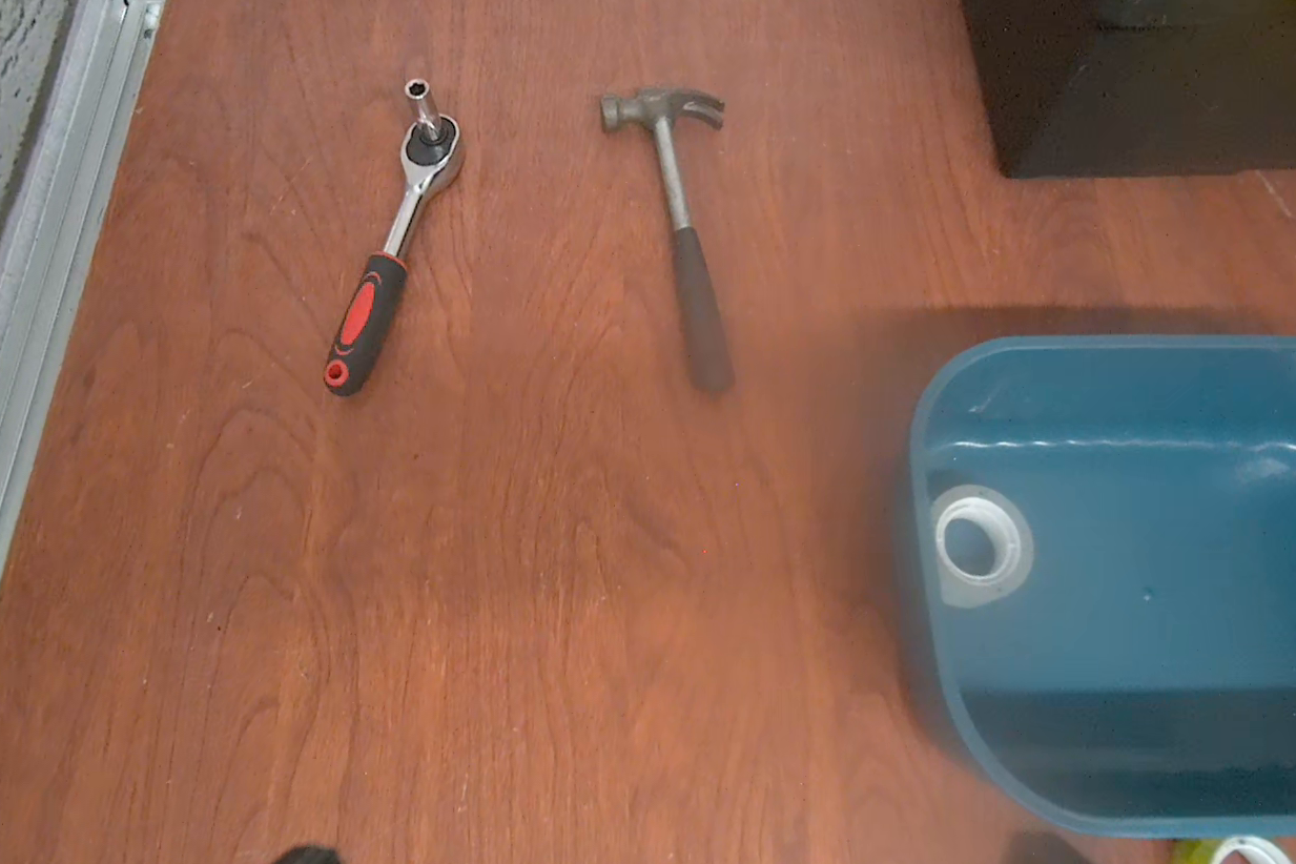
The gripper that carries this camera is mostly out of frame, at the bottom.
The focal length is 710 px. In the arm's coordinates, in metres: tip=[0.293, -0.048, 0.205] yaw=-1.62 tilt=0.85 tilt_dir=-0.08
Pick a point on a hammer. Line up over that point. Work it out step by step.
Hammer: pixel (649, 108)
Where the gripper would land: (665, 796)
Gap right in the image ≈ -0.010 m
Gap up in the image ≈ 0.316 m
Image right, in the arm's axes = (cos(yaw), sin(yaw)) = (cos(-1.62), sin(-1.62)) = (-0.049, -0.999)
Image up, in the arm's axes = (-sin(yaw), cos(yaw)) = (0.999, -0.049)
Move = gap right × image right + gap up × image up = -0.010 × (-0.049, -0.999) + 0.316 × (0.999, -0.049) = (0.316, -0.005) m
Goal = tip + move = (0.293, -0.048) + (0.316, -0.005) = (0.609, -0.053) m
Distance to move = √(0.316² + (-0.005)²) = 0.316 m
Already lined up (within 0.02 m)? 0.316 ≥ 0.02, so no
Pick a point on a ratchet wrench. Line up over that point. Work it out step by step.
Ratchet wrench: pixel (432, 151)
Where the gripper would land: (665, 796)
Gap right in the image ≈ -0.121 m
Gap up in the image ≈ 0.287 m
Image right, in the arm's axes = (cos(yaw), sin(yaw)) = (cos(-1.62), sin(-1.62)) = (-0.049, -0.999)
Image up, in the arm's axes = (-sin(yaw), cos(yaw)) = (0.999, -0.049)
Move = gap right × image right + gap up × image up = -0.121 × (-0.049, -0.999) + 0.287 × (0.999, -0.049) = (0.293, 0.107) m
Goal = tip + move = (0.293, -0.048) + (0.293, 0.107) = (0.586, 0.059) m
Distance to move = √(0.293² + 0.107²) = 0.312 m
Already lined up (within 0.02 m)? 0.312 ≥ 0.02, so no
